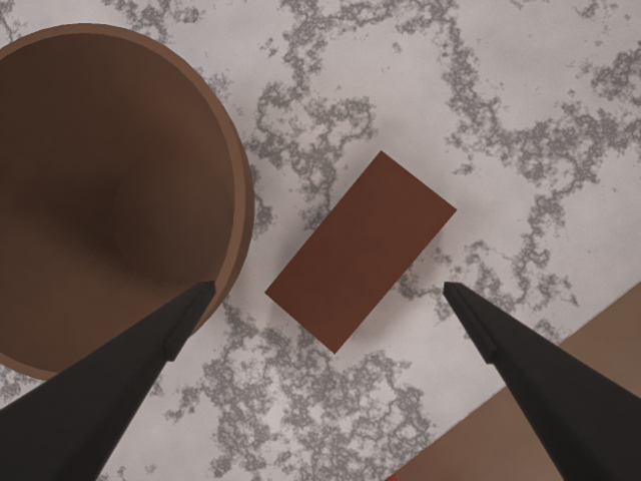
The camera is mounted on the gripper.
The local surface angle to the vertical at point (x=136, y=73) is 17 deg.
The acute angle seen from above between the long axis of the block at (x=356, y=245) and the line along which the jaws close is 50 deg.
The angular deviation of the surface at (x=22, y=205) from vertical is 22 deg.
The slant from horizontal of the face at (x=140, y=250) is 0 deg.
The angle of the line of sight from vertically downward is 7 deg.
